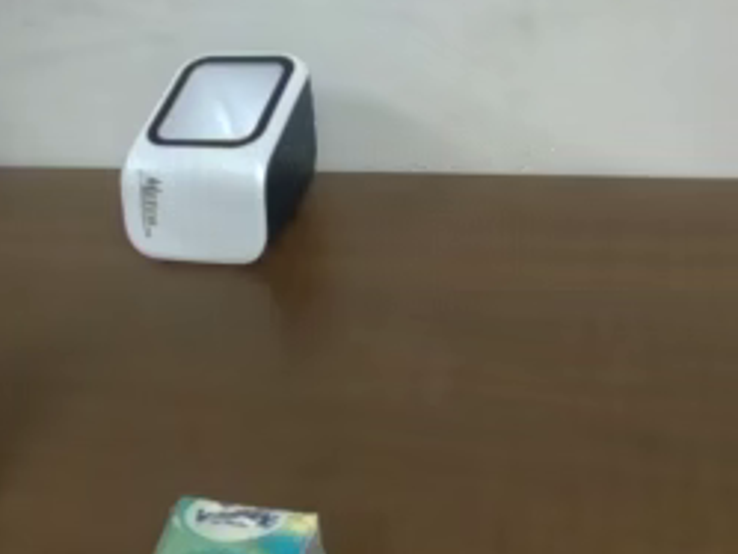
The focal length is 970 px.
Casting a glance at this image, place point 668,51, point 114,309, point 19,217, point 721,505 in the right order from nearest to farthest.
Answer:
point 721,505, point 114,309, point 668,51, point 19,217

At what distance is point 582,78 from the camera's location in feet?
1.948

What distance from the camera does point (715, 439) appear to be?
0.386 m

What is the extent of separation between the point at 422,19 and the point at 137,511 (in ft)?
1.182

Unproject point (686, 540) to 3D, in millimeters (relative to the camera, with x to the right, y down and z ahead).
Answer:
(111, 92, 338)

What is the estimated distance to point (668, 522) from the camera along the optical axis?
1.136ft

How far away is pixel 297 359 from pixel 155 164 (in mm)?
159

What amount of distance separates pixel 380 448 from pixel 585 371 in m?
0.102

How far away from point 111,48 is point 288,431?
37.1 centimetres

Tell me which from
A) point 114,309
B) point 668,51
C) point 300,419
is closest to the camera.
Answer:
point 300,419

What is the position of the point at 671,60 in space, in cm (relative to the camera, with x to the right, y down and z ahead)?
(18.0, -12.9, 57.5)

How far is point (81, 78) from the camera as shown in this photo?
686mm

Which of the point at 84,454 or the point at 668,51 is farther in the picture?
the point at 668,51

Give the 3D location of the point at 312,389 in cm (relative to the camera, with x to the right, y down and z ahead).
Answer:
(-2.6, 5.1, 43.8)

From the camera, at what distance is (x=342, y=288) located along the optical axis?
1.711 feet

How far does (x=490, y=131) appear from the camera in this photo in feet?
2.055

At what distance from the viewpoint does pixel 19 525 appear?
0.373 meters

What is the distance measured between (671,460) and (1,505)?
10.51 inches

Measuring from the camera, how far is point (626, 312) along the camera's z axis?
47.6 centimetres

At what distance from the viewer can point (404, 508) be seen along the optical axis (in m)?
0.365

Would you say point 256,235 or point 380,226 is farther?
point 380,226

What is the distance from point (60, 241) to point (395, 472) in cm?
31.7

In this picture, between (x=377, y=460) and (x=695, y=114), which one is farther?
(x=695, y=114)
